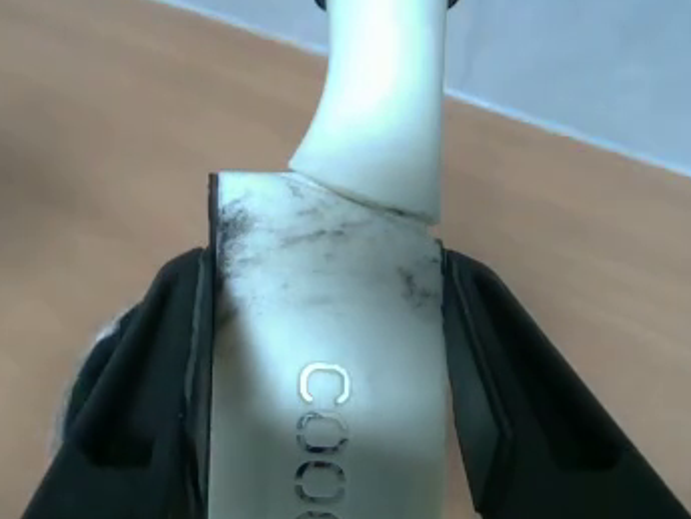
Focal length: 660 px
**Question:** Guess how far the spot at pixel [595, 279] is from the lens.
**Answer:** 59.2 cm

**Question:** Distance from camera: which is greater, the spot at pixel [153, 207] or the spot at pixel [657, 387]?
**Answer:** the spot at pixel [153, 207]

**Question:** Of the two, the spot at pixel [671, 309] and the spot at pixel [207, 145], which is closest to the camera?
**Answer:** the spot at pixel [671, 309]

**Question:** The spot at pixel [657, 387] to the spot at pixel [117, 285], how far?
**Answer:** 46.6 cm

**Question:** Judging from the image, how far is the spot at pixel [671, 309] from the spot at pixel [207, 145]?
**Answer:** 49.1 cm

